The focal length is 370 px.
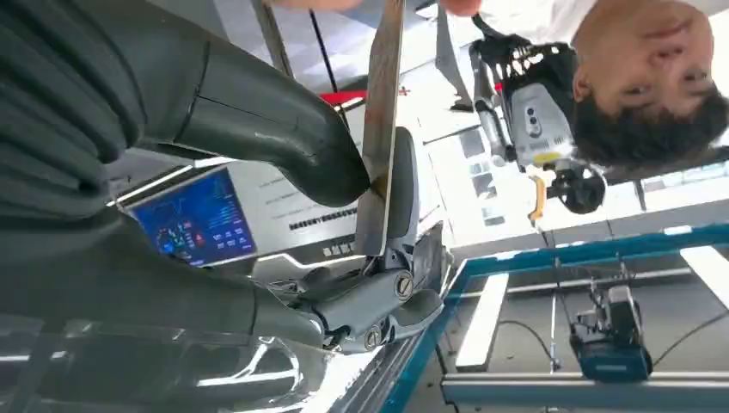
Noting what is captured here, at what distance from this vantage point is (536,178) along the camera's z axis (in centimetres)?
168.9

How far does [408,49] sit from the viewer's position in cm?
472.6
